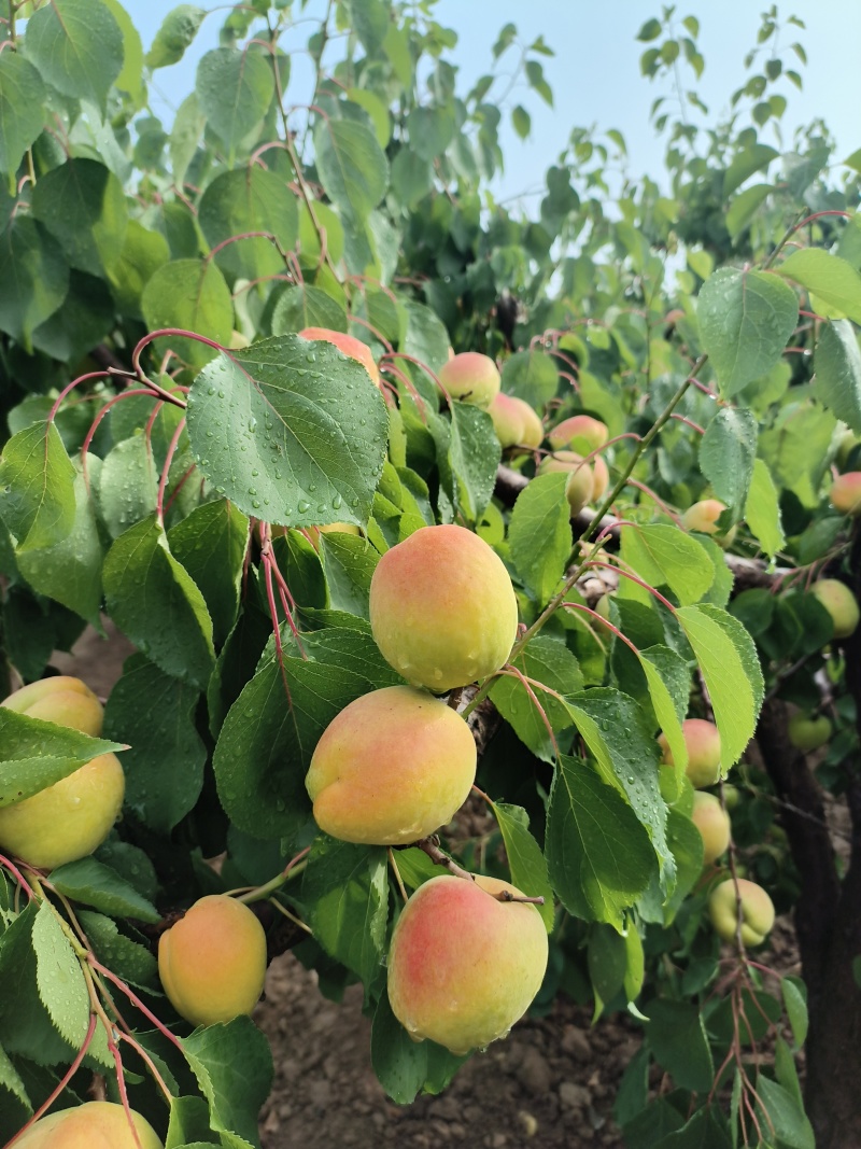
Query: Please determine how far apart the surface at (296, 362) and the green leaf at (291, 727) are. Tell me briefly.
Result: It comes to 0.113m.
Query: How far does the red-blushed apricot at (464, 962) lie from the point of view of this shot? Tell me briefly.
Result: 0.286m, roughly.
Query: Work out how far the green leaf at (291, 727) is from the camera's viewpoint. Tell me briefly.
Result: 0.321m or so.
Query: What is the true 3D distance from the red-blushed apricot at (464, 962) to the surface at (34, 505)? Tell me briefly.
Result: Best guess: 0.196m.
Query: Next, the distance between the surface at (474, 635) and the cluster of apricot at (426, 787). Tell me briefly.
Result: 0.044m or so.
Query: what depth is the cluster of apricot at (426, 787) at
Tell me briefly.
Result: 0.286m or so.
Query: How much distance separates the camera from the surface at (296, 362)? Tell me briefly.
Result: It's roughly 0.304m from the lens.
